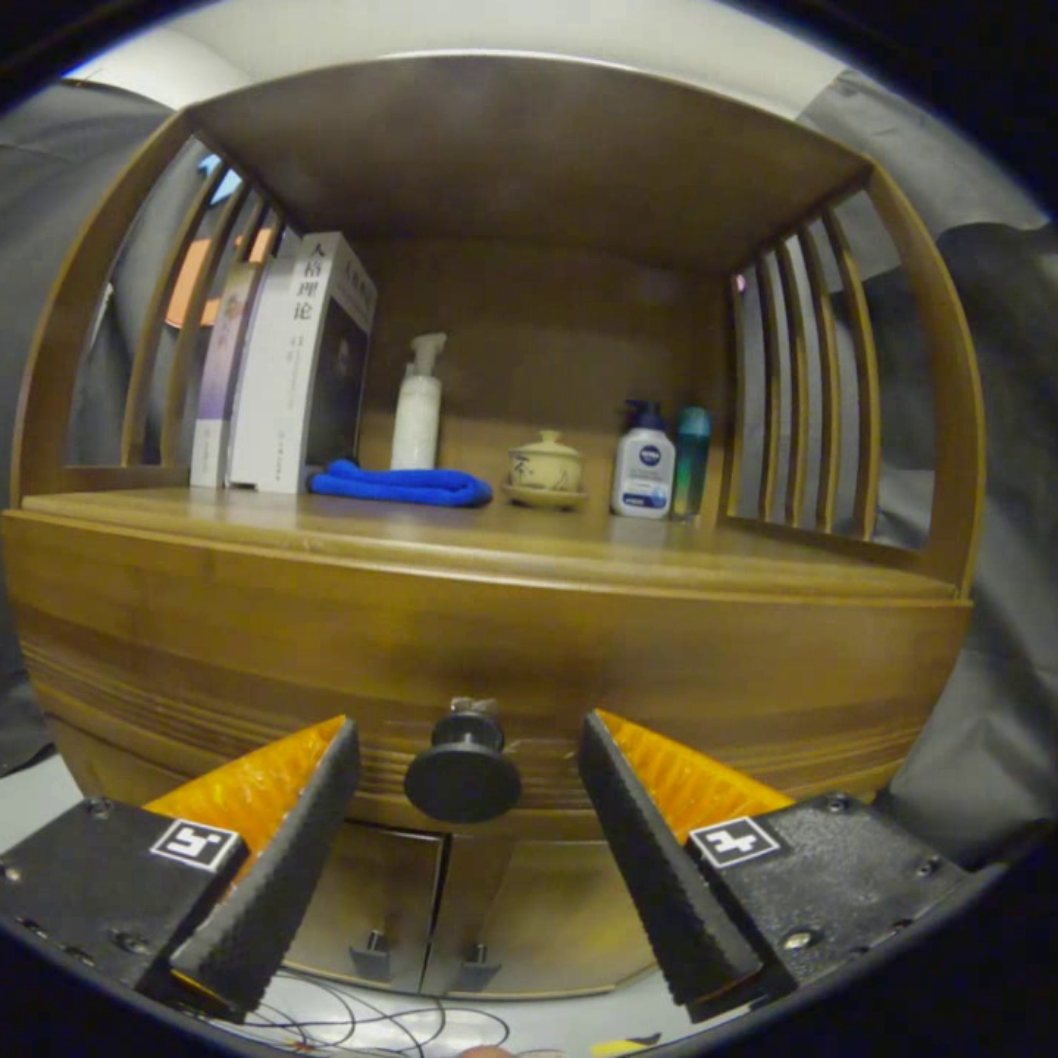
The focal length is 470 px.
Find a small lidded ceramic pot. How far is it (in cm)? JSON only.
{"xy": [545, 466], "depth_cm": 42.6}
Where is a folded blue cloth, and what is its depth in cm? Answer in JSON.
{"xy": [400, 484], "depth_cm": 36.6}
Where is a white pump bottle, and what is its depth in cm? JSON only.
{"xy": [418, 404], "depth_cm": 45.4}
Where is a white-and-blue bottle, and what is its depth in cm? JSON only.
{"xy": [644, 463], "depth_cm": 46.2}
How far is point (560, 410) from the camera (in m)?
0.495
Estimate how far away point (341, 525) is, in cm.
20.1
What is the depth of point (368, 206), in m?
0.384
